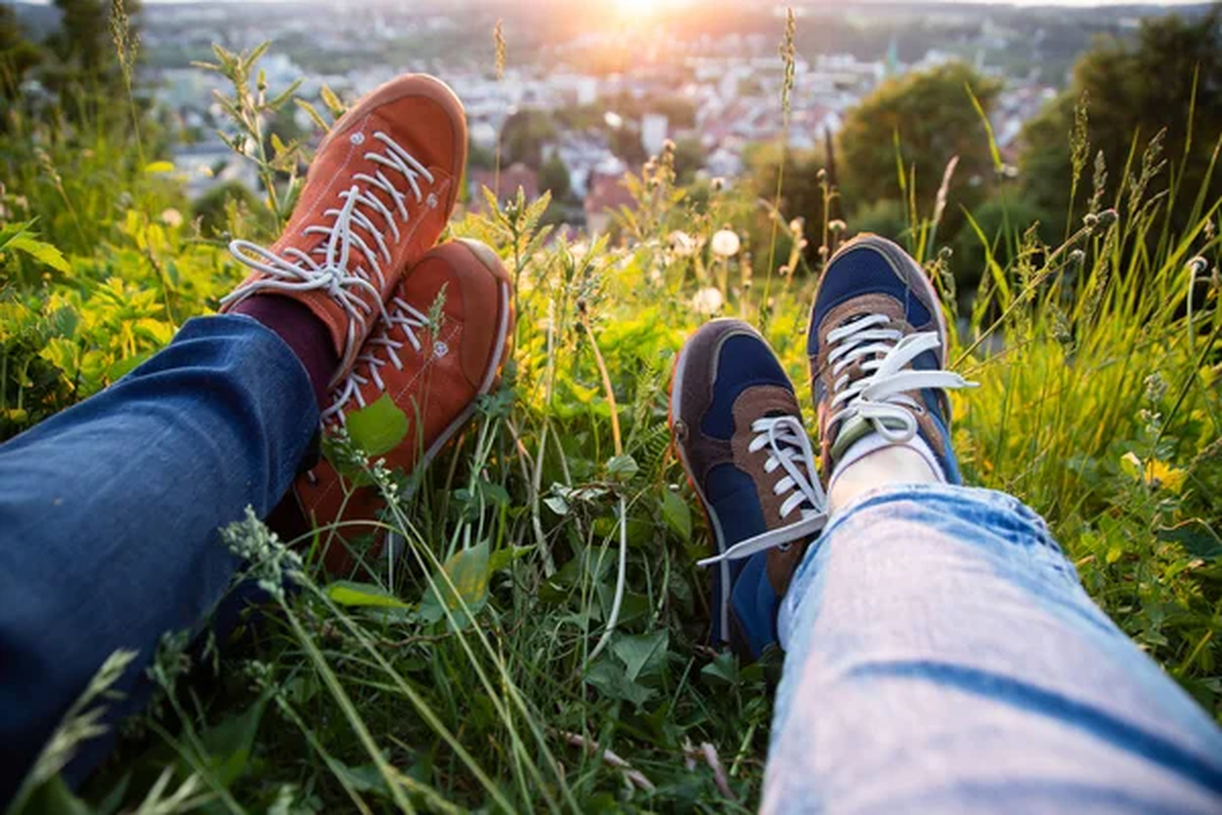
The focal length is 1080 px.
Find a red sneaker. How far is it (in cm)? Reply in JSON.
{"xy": [414, 379], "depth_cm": 74.9}
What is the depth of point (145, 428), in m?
0.551
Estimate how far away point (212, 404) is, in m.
0.584
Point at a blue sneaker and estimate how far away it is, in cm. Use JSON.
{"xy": [744, 475], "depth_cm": 71.7}
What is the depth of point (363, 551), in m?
0.643
